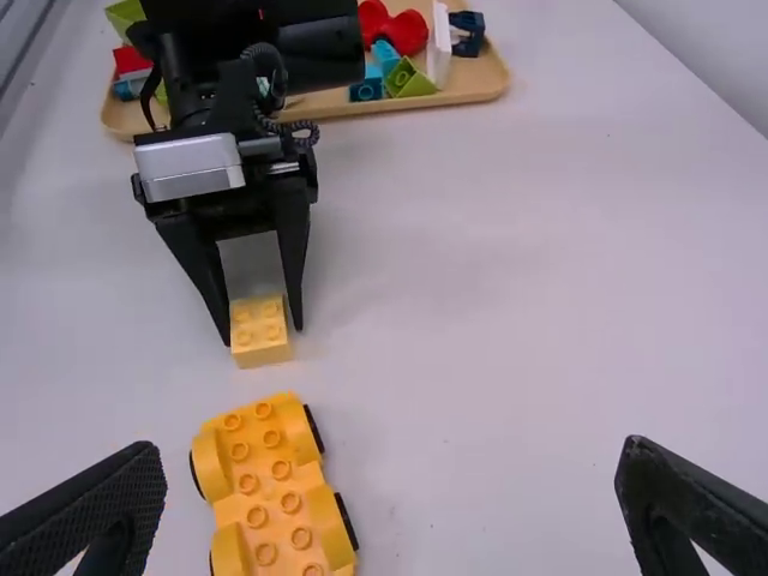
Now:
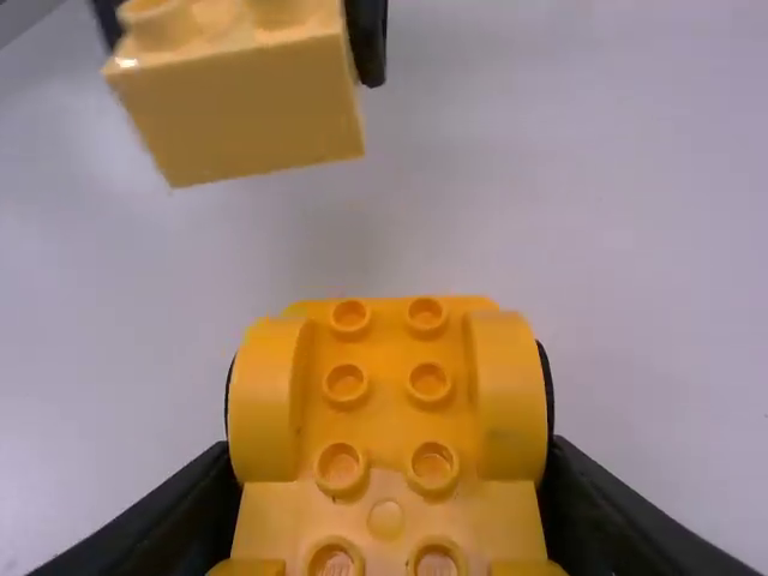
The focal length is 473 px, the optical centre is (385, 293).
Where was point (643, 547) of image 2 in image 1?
on the gripper
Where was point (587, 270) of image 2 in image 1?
[372, 361]
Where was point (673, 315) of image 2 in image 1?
[409, 378]
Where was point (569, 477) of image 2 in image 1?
on the gripper
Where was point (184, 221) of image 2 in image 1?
[151, 367]
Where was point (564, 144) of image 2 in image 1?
[360, 279]
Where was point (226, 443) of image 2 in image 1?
on the gripper
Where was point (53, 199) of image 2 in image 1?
[55, 366]
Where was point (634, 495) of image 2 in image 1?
on the gripper
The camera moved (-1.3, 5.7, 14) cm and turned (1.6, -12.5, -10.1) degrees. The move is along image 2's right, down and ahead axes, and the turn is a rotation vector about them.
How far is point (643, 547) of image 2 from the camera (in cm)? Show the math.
Same point in image 1: it moves with the camera, so can't triangulate
Depth ≈ 5.7 cm
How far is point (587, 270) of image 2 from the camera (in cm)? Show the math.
Same point in image 1: (372, 361)
Lens distortion: small
Without the rotation = (372, 361) rotated by (-1.6, 12.5, 10.1) degrees = (463, 381)
Shift in x = 463 - 587 = -124 px
Pixels from centre = 463 - 385 = 78 px
Depth = (focal length * move right - pixels from centre * move ahead) / shift = (473 * (-1.3) - 78 * 14) / (-124) = (-614.9 - 1092) / (-124) = -1706.9 / (-124) = 13.8 cm
